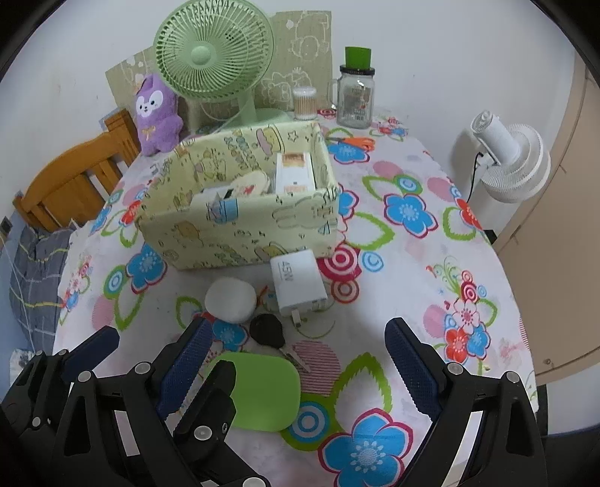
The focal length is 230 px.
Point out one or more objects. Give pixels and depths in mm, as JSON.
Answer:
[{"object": "floral tablecloth", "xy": [412, 262], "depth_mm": 244}]

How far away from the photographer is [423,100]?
0.479 meters

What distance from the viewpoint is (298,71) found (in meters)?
0.428

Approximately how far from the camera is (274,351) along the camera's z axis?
204 mm

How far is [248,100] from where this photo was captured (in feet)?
1.277

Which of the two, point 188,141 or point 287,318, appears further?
point 188,141

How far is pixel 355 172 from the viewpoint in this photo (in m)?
0.341

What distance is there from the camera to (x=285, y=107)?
1.668 feet

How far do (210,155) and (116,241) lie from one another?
22.3 centimetres

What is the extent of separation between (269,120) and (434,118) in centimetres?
50.3

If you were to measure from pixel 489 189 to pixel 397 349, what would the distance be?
0.704 metres

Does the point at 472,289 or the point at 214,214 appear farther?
the point at 472,289

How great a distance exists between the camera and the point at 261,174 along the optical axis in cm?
27.8

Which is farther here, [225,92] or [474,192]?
[474,192]

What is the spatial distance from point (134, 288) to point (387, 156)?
1.493 ft

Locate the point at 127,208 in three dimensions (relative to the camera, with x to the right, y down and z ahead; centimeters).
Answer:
(-32.9, -9.2, 35.0)

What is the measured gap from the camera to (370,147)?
385mm

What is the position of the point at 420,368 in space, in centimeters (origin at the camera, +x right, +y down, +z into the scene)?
(4.6, 4.2, 7.1)
